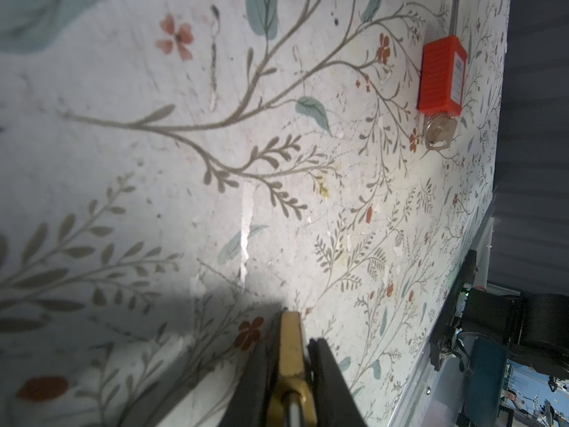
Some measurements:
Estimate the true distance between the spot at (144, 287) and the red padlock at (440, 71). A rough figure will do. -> 22cm
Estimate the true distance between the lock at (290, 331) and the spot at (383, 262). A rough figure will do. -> 12cm
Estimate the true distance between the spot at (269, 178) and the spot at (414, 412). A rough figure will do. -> 38cm
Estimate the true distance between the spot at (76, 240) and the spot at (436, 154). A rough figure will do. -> 27cm
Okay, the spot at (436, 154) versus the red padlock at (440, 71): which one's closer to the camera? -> the red padlock at (440, 71)
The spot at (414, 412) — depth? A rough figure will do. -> 32cm
